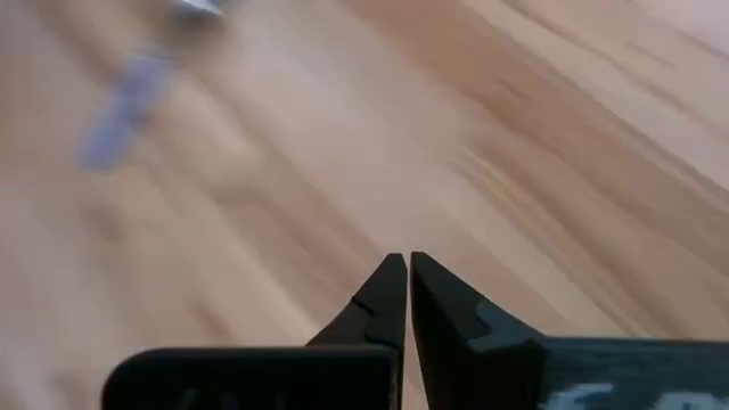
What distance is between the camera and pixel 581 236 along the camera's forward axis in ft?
0.509

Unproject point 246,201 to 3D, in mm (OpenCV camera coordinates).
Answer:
(-71, -3, 211)

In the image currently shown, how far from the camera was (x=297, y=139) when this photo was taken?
20.2 centimetres

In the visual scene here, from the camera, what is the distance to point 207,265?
0.219m

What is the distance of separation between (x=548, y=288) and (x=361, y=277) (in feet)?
0.281

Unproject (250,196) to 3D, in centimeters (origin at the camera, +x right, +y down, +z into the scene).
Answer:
(-6.9, -0.6, 21.1)

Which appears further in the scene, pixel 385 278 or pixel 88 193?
pixel 88 193

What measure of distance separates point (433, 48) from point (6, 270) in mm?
350

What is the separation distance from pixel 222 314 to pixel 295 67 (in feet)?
0.481

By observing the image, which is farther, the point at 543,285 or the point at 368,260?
the point at 368,260

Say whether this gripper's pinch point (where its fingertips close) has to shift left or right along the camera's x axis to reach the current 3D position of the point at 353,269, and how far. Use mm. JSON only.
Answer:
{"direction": "left", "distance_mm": 19}

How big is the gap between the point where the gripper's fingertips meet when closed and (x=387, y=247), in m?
0.074

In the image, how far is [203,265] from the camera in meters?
0.220

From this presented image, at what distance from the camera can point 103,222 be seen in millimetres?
249

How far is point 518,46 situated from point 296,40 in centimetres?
11.6

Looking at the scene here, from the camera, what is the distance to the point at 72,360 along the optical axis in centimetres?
25.5

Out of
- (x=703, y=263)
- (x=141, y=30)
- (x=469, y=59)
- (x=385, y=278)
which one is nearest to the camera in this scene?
(x=385, y=278)

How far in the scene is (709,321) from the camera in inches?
5.50

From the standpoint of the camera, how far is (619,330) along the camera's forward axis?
149 millimetres

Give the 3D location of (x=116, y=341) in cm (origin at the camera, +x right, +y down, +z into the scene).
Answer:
(-16.7, 8.9, 24.1)

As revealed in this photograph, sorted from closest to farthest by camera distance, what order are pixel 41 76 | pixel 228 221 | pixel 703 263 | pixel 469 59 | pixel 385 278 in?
pixel 385 278
pixel 703 263
pixel 469 59
pixel 228 221
pixel 41 76

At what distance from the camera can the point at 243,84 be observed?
0.705ft

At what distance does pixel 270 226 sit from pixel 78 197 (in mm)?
160

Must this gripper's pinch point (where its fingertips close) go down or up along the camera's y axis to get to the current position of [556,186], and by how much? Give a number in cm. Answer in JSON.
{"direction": "up", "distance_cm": 2.7}

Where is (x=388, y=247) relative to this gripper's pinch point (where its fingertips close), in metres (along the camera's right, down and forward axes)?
(-0.002, 0.002, 0.074)

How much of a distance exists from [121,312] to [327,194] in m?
0.167
